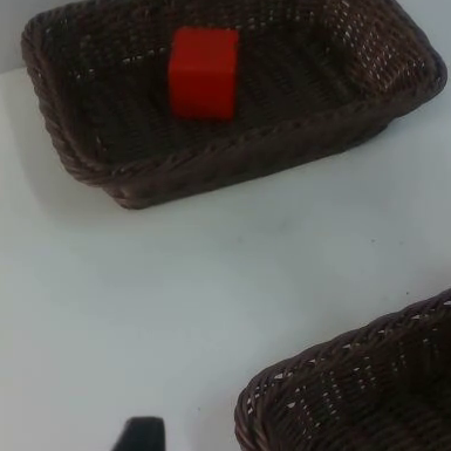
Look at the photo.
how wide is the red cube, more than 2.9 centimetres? Yes
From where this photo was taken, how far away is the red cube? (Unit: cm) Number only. 53.9
